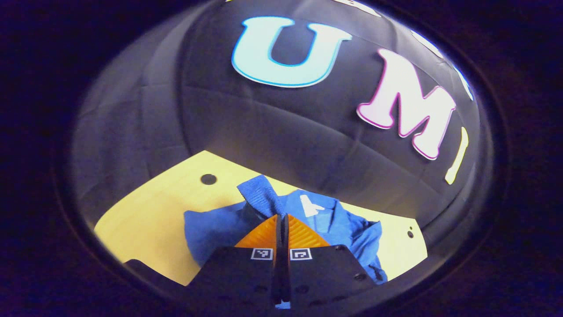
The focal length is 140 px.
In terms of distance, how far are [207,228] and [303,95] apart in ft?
1.343

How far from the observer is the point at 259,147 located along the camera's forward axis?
0.423m

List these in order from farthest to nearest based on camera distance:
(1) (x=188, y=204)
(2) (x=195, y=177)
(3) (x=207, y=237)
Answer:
1. (2) (x=195, y=177)
2. (1) (x=188, y=204)
3. (3) (x=207, y=237)

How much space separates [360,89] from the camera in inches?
10.50

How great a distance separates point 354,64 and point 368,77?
0.050 metres

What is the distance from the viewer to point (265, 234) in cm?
10.3

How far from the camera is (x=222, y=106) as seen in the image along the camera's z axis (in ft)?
1.252

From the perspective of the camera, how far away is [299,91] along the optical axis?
0.307m

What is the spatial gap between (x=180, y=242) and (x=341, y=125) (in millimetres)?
487

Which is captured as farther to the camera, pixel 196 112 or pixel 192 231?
pixel 196 112

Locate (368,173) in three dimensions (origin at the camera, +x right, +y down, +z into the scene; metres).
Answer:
(0.269, 0.042, 0.369)

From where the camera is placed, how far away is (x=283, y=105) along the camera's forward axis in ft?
1.111

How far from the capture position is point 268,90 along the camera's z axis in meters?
0.324

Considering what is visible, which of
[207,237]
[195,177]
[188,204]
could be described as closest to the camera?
[207,237]

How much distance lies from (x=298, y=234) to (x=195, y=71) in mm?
589

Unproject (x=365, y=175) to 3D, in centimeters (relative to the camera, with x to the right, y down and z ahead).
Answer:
(25.9, 4.6, 37.4)

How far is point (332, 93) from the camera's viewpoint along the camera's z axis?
11.50 inches

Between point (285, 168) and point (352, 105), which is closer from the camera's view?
point (352, 105)

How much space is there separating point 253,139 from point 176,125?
0.395 metres

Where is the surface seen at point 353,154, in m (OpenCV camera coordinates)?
(0.204, -0.022, 0.355)

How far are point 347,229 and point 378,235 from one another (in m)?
0.103

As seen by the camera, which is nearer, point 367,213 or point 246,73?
point 246,73

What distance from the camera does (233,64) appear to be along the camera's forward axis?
0.290 meters
